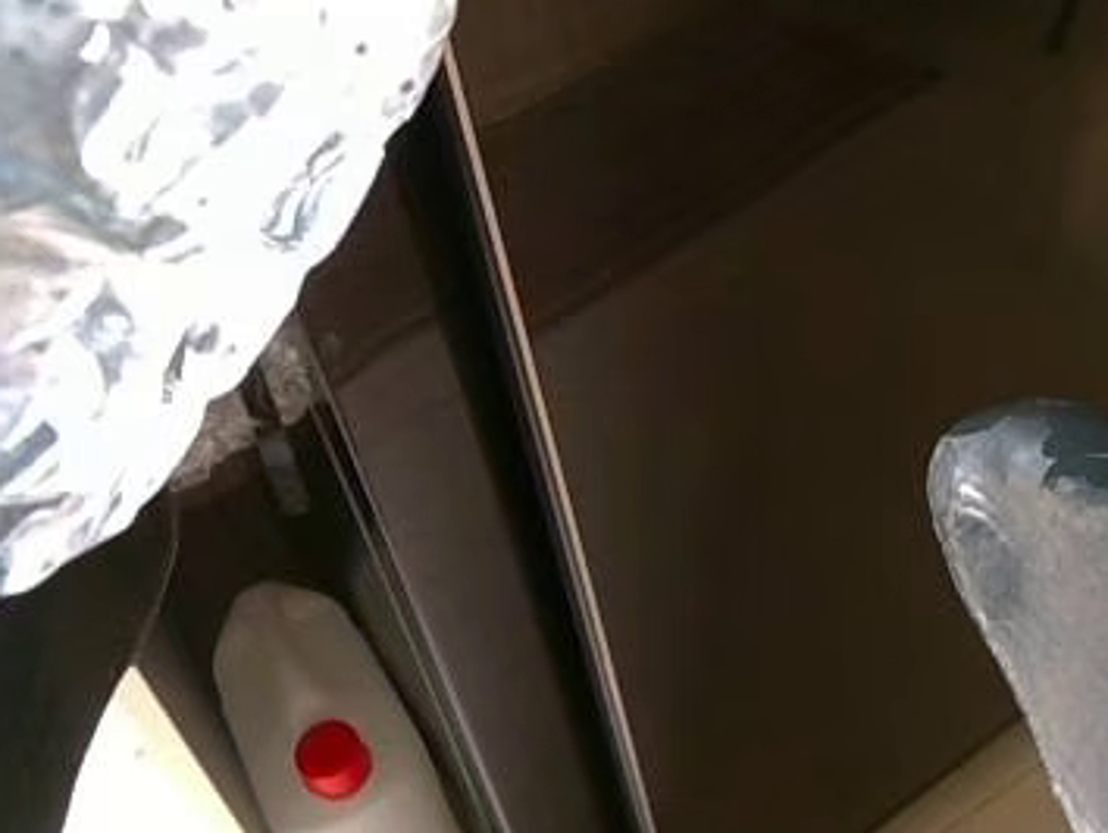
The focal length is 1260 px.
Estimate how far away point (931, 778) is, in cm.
75.7
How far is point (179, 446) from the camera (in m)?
0.081
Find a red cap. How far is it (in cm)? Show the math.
Location: (333, 759)
Edges: (305, 788), (359, 735)
Apparent size = sqrt((359 - 305)^2 + (788 - 735)^2) = 76 px
Actual size: about 3.9 cm
Distance = focal length * actual size / apparent size = 1260 * 3.9 / 76 = 64.7 cm
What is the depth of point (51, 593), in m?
0.083
